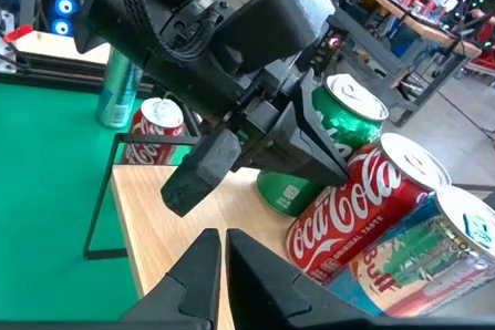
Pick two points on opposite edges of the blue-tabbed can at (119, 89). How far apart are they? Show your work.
Actual size ≈ 4.8 cm
Endpoints: (103, 85), (135, 94)
Size in the image = √((135 − 103)² + (94 − 85)²) = 33 px
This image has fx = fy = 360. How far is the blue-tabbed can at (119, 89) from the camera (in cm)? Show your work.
Depth = focal length × actual size ÷ size in the image = 360 × 4.8 ÷ 33 = 52.4 cm
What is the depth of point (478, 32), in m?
2.711
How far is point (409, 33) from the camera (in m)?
2.832
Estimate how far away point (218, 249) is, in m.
0.089
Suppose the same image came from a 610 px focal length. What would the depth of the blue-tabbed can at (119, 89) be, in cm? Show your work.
Depth = focal length × actual size ÷ size in the image = 610 × 4.8 ÷ 33 = 88.7 cm
